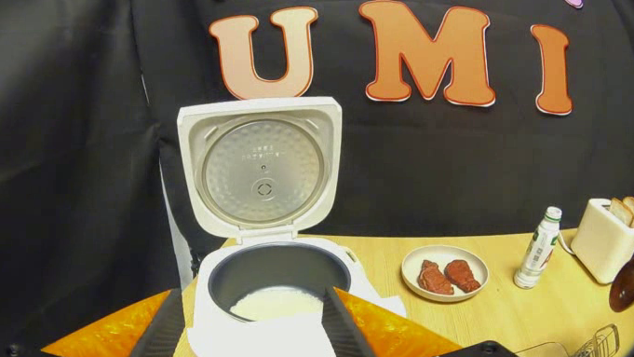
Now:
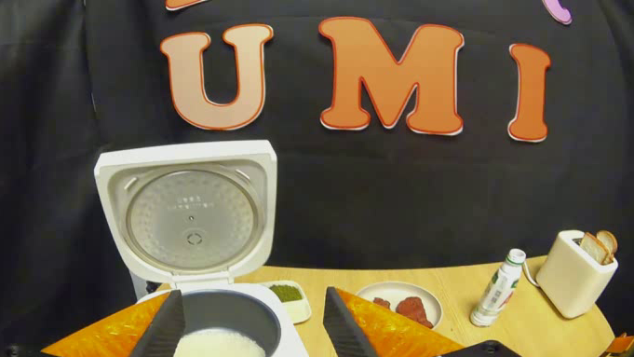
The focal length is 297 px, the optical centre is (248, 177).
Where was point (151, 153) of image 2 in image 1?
[227, 105]
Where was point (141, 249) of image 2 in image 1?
[212, 201]
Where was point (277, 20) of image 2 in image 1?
[320, 4]
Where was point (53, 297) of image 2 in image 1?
[101, 272]
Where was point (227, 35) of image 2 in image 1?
[274, 18]
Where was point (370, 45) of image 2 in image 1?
[407, 25]
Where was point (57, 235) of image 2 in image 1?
[108, 209]
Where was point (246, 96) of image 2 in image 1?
[294, 72]
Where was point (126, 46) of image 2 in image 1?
[173, 30]
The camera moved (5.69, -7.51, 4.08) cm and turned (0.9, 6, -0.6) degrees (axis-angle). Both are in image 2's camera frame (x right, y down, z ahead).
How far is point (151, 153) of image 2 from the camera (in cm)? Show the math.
In image 1: (227, 105)
Lens distortion: too large to triangulate
Depth ≈ 36.7 cm
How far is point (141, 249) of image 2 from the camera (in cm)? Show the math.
In image 1: (212, 201)
Lens distortion: too large to triangulate
Depth ≈ 42.6 cm
